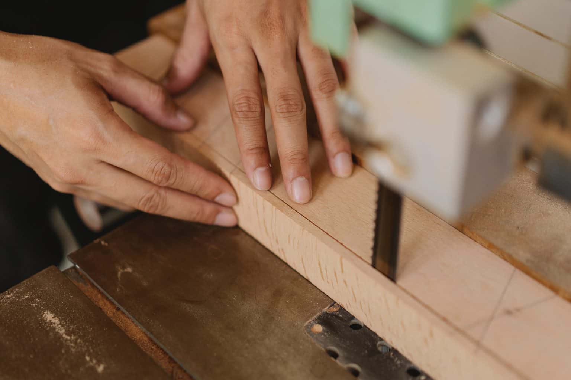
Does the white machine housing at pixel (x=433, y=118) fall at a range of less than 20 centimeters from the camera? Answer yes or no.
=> No.
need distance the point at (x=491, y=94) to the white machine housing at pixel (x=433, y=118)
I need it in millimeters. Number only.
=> 29
